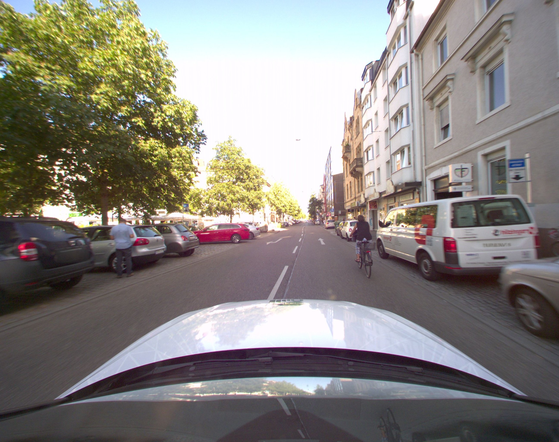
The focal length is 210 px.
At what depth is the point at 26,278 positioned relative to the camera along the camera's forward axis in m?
3.52

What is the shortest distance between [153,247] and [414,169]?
15072mm

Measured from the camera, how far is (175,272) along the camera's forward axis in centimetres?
643

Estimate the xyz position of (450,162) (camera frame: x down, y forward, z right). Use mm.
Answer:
(-2840, 10462, 8366)

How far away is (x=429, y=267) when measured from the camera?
4.75 metres

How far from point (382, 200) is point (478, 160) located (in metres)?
12.0

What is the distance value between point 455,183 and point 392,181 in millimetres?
4746

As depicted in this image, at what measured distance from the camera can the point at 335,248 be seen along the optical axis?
452 inches

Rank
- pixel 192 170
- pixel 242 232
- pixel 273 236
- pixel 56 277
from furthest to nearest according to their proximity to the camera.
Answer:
pixel 273 236, pixel 242 232, pixel 192 170, pixel 56 277

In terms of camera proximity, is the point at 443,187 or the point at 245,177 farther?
the point at 245,177

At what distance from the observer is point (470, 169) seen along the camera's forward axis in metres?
9.07

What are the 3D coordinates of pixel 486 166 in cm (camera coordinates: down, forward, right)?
(-214, 856, 830)

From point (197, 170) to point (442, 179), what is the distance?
44.0 ft

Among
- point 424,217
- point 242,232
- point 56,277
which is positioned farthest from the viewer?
point 242,232

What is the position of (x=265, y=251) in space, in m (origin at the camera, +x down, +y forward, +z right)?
(1.60, 10.77, -0.90)

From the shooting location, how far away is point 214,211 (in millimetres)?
22188

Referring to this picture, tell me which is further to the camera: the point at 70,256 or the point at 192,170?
the point at 192,170

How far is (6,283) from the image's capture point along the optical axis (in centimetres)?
342

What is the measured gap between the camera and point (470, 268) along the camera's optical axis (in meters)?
4.25

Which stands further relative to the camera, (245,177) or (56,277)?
(245,177)

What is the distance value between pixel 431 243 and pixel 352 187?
101 feet

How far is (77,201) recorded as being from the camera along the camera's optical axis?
11110 mm

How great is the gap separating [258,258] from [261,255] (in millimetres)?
1059
